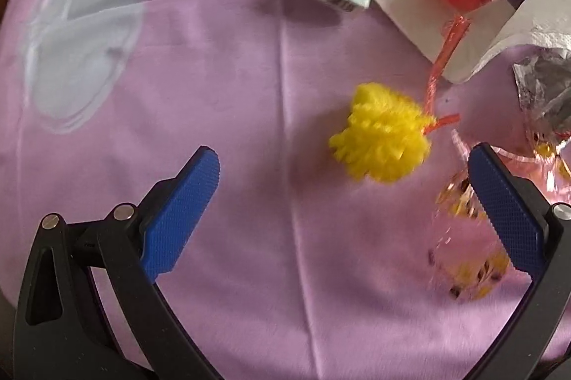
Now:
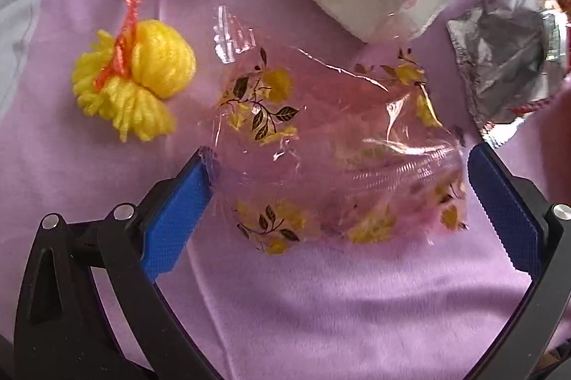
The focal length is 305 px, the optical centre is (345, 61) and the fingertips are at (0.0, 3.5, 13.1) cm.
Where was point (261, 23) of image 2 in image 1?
[369, 59]
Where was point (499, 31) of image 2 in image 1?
[550, 73]
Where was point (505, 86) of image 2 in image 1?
[552, 117]
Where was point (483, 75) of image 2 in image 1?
[537, 108]
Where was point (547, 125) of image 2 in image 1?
out of view
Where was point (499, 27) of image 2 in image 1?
[551, 71]
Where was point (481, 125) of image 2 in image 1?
[534, 146]
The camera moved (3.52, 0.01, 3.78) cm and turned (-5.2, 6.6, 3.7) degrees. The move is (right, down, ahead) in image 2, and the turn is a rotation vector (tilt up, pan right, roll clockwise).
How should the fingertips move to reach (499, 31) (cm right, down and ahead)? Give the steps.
Match in image 1: (550, 73)
Lens distortion: too large to triangulate
Depth by eye ≈ 13.9 cm
Right of the camera ≈ 7.8 cm
Down from the camera ≈ -1.5 cm
From the fingertips = (right, down, depth) - fingertips = (7.8, -1.5, 13.9) - (0.0, 3.5, 13.1) = (7.8, -5.0, 0.8) cm
Between the fingers? no
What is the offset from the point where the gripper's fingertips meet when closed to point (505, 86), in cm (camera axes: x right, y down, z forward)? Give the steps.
Match in image 1: (552, 117)
Lens distortion: too large to triangulate
Depth by eye ≈ 14.1 cm
Right of the camera ≈ 8.2 cm
Down from the camera ≈ 1.2 cm
From the fingertips = (right, down, depth) - fingertips = (8.2, 1.2, 14.1) - (0.0, 3.5, 13.1) = (8.2, -2.3, 1.0) cm
Between the fingers? no
